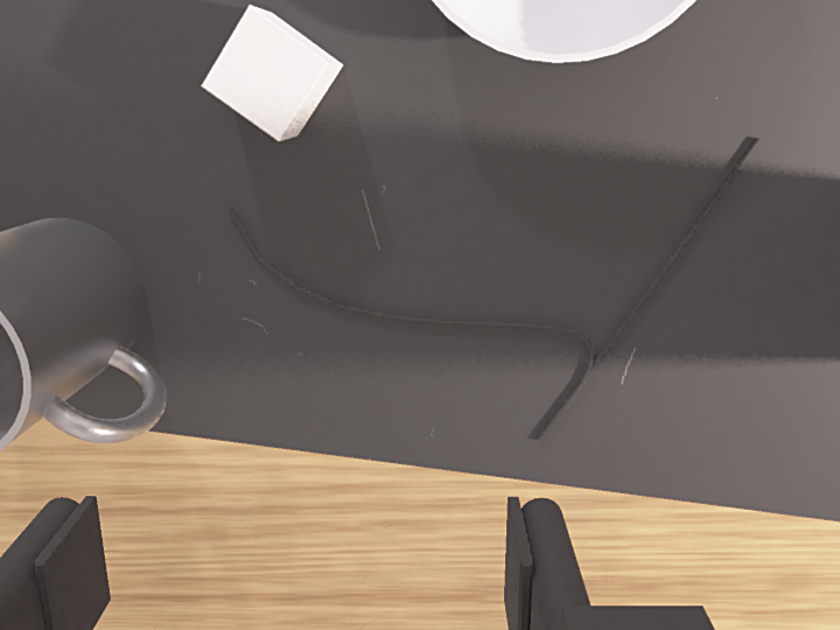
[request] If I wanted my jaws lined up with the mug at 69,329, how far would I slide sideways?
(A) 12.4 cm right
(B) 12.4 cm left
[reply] B
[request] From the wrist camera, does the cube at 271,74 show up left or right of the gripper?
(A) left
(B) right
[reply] A
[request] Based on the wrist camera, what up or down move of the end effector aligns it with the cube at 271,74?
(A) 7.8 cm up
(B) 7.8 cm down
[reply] A
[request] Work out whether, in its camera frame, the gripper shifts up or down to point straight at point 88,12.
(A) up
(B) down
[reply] A
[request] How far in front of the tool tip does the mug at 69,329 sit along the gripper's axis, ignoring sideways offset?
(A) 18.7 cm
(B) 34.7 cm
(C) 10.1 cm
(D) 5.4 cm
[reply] A
